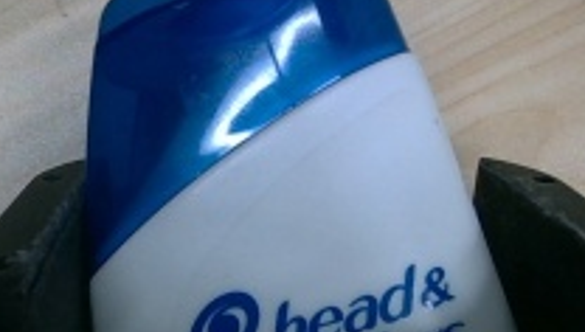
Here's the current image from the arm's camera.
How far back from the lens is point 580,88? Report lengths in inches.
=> roughly 4.6 inches
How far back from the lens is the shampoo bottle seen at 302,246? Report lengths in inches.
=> roughly 2.8 inches
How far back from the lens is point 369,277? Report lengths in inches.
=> roughly 2.8 inches
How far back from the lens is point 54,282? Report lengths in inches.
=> roughly 2.8 inches
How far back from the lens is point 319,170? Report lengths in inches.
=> roughly 2.8 inches
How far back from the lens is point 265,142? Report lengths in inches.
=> roughly 2.9 inches
